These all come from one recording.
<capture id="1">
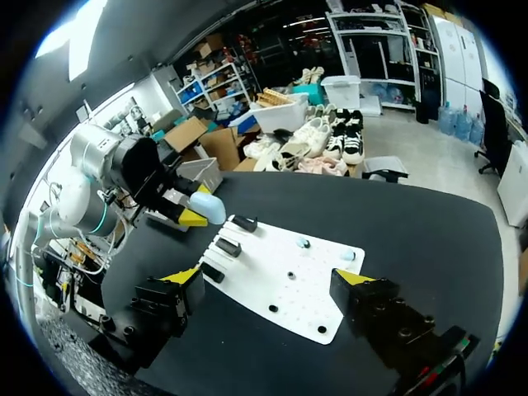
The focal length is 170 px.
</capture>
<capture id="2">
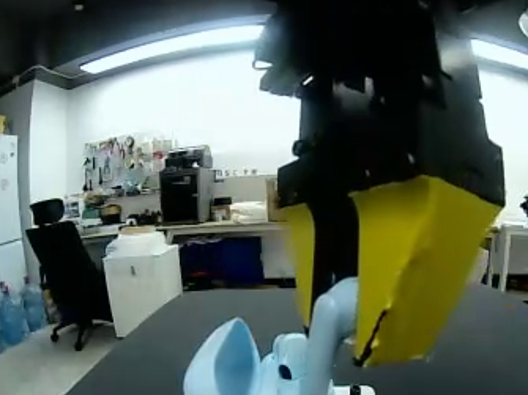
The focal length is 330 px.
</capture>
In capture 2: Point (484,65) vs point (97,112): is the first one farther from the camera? No.
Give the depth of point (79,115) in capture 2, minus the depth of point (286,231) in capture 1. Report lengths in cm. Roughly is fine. 315 cm.
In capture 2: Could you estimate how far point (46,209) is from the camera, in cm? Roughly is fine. 188 cm.
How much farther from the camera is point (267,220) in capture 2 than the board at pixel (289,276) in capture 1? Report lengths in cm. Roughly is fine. 226 cm.
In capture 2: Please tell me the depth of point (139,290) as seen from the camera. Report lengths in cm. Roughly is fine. 206 cm.
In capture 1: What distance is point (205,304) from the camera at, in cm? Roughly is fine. 28 cm.
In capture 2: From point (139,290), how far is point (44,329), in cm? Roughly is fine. 129 cm.
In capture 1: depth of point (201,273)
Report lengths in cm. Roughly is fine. 10 cm.
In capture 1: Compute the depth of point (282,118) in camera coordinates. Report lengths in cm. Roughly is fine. 110 cm.
